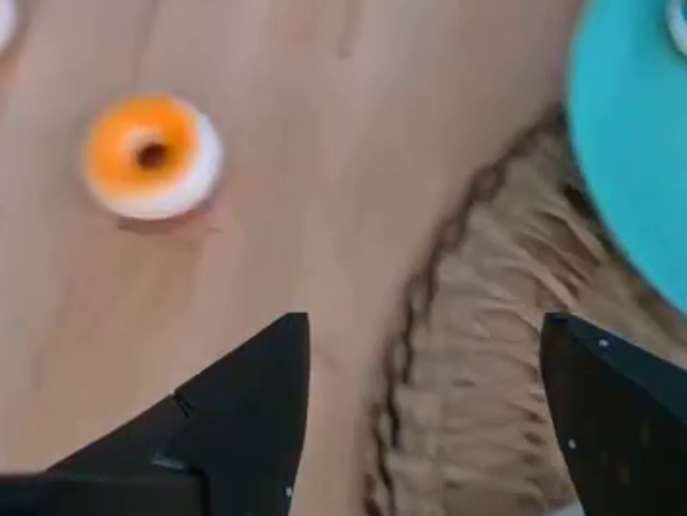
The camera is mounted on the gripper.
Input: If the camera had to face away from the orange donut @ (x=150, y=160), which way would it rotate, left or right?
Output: right
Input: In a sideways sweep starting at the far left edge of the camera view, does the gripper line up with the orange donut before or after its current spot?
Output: before
